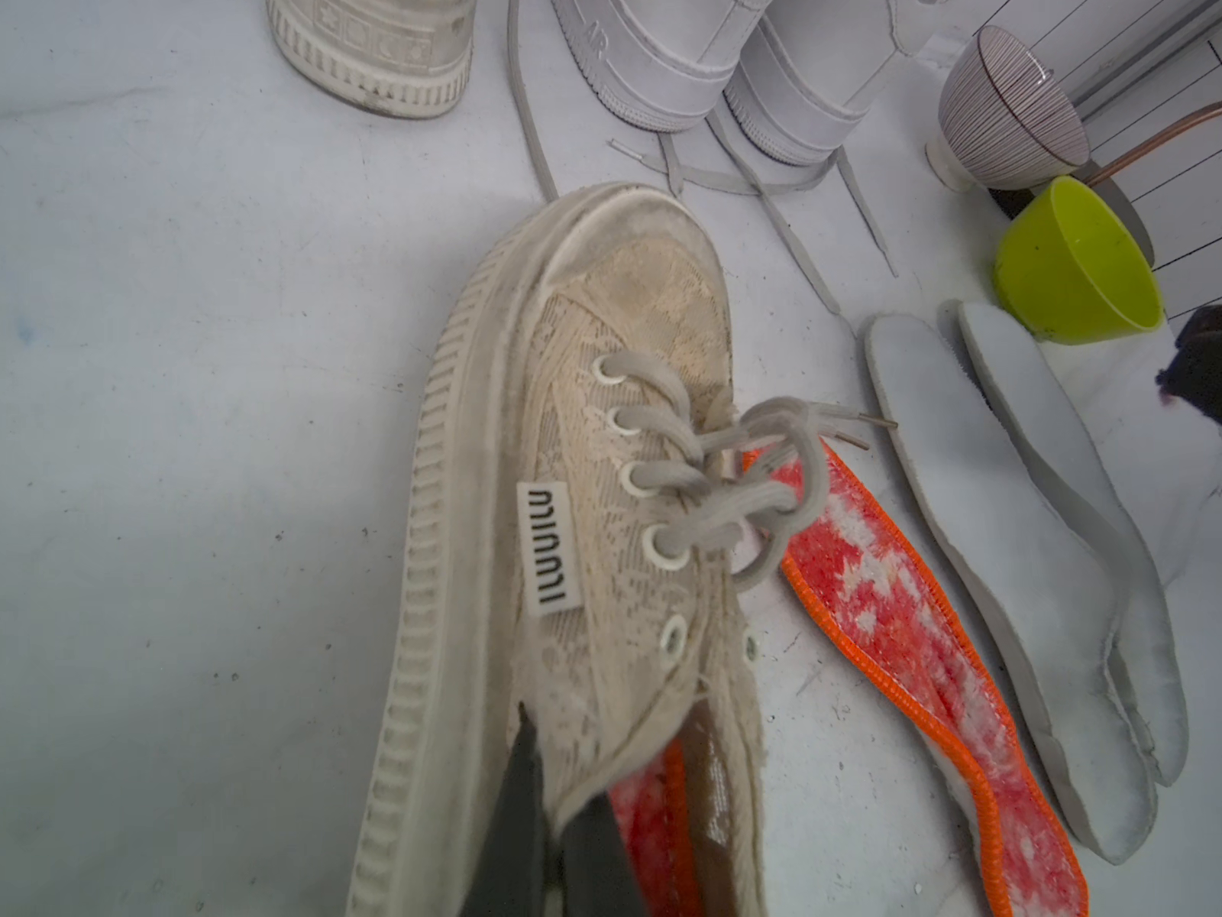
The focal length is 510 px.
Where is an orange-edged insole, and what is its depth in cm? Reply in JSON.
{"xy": [858, 575], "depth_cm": 21.9}
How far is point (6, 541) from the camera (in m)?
0.125
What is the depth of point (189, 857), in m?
0.122
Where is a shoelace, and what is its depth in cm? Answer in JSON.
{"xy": [787, 425], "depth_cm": 11.4}
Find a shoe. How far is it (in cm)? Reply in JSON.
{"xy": [384, 52], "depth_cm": 18.8}
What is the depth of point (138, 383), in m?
0.145
